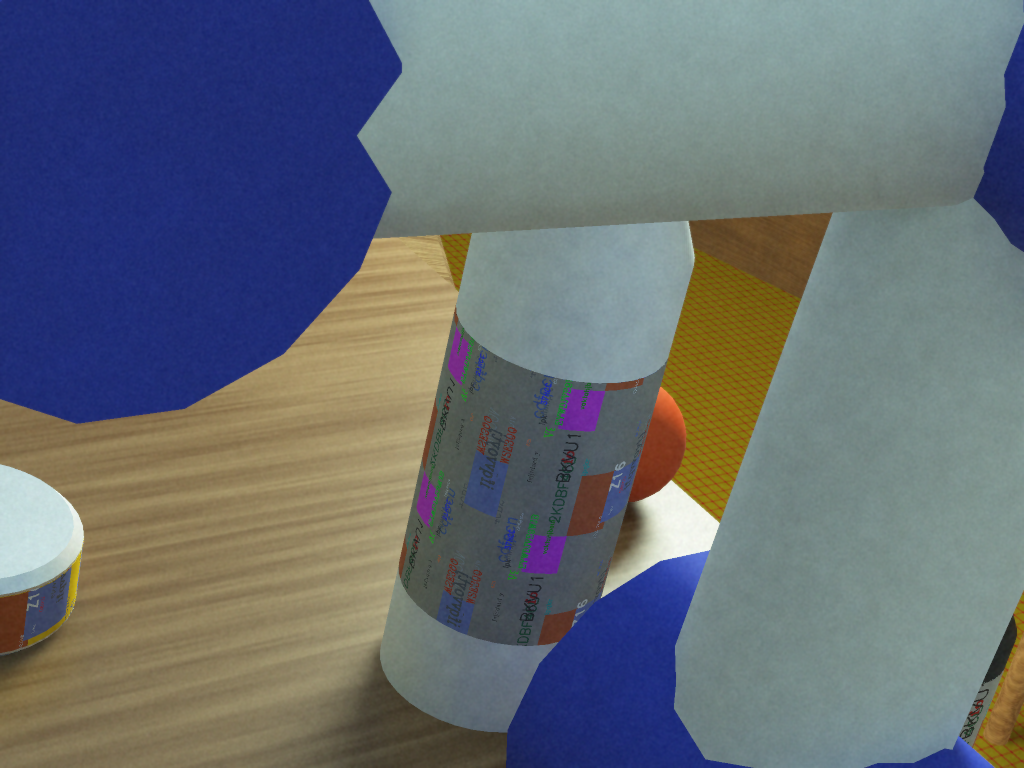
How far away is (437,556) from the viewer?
0.74m

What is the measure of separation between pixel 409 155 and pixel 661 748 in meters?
0.21

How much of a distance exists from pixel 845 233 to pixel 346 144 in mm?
150

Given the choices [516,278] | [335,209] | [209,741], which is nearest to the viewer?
[335,209]

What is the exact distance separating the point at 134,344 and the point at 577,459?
12.43 inches

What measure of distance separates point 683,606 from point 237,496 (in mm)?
316

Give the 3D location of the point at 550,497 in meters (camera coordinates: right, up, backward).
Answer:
(0.013, -0.039, -0.716)

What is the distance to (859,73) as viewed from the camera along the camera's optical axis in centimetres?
44.1

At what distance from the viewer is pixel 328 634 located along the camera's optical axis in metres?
0.80

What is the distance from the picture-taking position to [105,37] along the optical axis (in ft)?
1.22

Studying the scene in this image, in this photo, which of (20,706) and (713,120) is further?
(20,706)

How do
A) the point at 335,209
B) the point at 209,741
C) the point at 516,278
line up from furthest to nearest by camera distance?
the point at 209,741
the point at 516,278
the point at 335,209

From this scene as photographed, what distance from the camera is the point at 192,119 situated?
0.39 metres

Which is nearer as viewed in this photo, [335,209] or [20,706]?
[335,209]

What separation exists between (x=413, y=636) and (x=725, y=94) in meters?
0.37

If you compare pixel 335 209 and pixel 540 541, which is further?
pixel 540 541

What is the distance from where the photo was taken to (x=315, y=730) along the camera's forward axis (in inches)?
29.35

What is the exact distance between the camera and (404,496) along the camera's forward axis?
892mm

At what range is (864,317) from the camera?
1.655 feet

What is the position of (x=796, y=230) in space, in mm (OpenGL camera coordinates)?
(437, 236, -3210)

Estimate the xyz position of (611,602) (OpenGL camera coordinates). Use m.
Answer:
(0.029, -0.063, -0.600)

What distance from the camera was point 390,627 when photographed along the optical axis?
777mm

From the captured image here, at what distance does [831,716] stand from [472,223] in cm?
17.6
